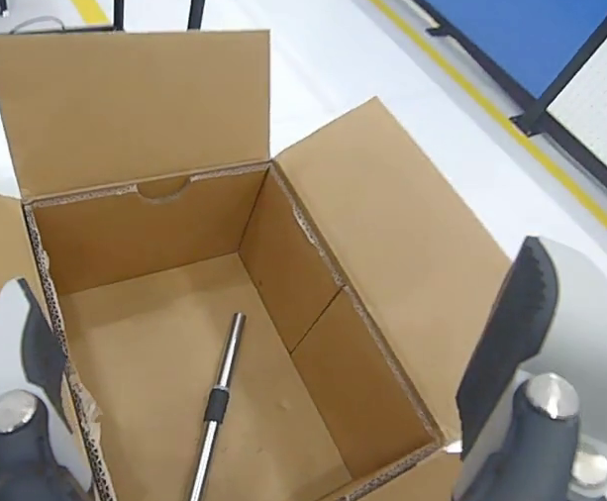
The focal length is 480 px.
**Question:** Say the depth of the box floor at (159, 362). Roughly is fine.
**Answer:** Approximately 48 centimeters.

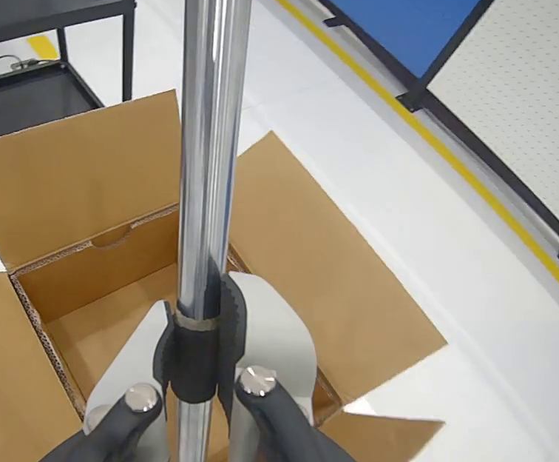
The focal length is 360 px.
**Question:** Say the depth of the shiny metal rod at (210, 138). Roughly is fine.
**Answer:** Approximately 10 centimeters.

